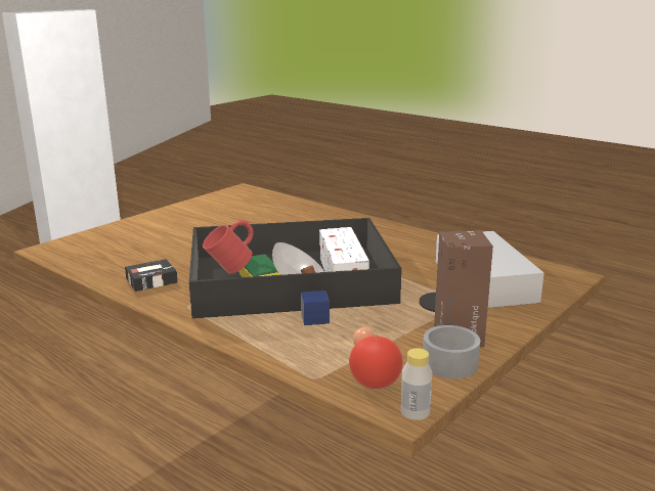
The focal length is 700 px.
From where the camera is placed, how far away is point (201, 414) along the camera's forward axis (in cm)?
206.3

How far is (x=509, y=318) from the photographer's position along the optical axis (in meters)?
1.31

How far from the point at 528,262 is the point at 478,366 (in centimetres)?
33.0

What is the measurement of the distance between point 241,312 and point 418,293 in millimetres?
358

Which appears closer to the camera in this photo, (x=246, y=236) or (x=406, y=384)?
(x=406, y=384)

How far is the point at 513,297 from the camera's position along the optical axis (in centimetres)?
135.1

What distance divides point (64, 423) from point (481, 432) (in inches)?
46.95

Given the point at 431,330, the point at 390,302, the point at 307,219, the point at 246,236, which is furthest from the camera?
the point at 307,219

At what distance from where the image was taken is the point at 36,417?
2.05 m

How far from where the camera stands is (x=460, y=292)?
3.827 ft

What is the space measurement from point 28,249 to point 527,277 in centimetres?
112.9

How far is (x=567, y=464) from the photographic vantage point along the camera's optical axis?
1846 mm

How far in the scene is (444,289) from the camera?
117.2 cm

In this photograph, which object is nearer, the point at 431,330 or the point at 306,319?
the point at 431,330

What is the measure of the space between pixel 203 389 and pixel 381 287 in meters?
1.04

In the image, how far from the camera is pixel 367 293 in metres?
1.35

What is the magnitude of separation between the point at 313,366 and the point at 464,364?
0.795 feet

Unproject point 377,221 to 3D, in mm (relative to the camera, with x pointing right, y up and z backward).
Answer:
(129, 62, -1818)

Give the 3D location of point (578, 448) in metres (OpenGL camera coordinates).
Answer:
(0.684, -0.553, -1.909)

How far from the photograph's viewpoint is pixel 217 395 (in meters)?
2.16

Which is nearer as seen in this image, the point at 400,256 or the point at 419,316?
the point at 419,316

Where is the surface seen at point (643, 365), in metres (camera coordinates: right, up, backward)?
(1.038, -0.395, -2.307)

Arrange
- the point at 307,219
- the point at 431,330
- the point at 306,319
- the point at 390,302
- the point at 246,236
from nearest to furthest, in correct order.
the point at 431,330 < the point at 306,319 < the point at 390,302 < the point at 246,236 < the point at 307,219
